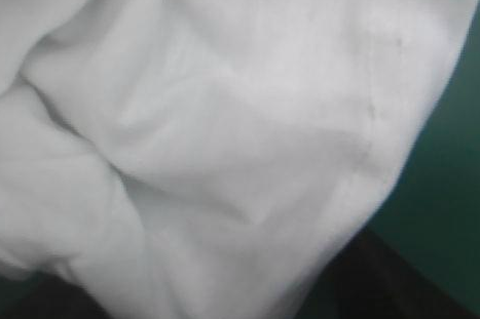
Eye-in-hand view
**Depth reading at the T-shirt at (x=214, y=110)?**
Roughly 9.5 cm

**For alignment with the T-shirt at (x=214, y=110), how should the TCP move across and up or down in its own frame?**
Left by 0.5 cm; up by 4.3 cm

